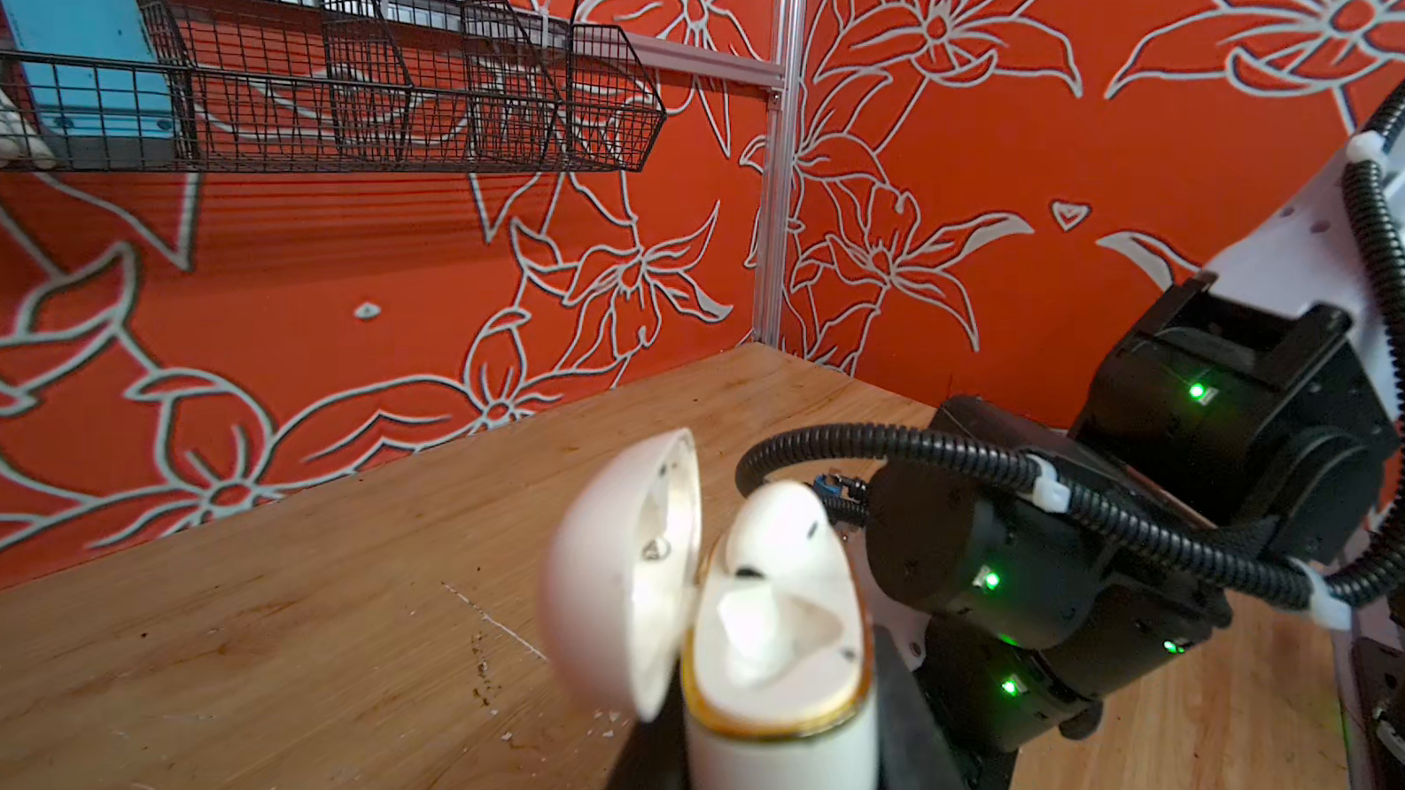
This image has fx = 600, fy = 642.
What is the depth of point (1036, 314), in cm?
76.6
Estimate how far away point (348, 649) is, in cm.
37.6
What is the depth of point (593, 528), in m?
0.074
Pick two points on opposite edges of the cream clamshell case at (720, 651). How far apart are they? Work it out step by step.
True size ≈ 3.8 cm
Edge pixels: (551, 660), (872, 644)
Apparent size = √((872 − 551)² + (660 − 644)²) = 321 px
